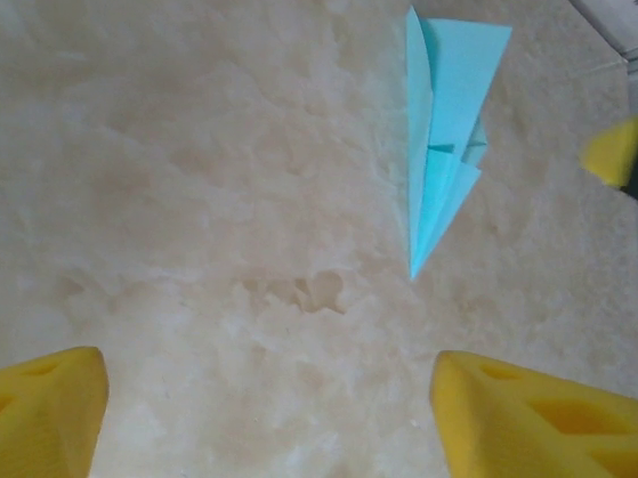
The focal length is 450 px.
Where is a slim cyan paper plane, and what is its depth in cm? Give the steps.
Location: (453, 55)
Edges: (412, 277), (459, 20)
Span in the image = sqrt((459 - 412)^2 + (277 - 20)^2) = 261 px
Actual span ≈ 20.0 cm
Distance = focal length * actual span / span in the image = 450 * 20.0 / 261 = 34.5 cm
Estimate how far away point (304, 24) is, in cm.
30.2
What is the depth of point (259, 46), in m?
0.277
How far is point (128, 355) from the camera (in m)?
0.210
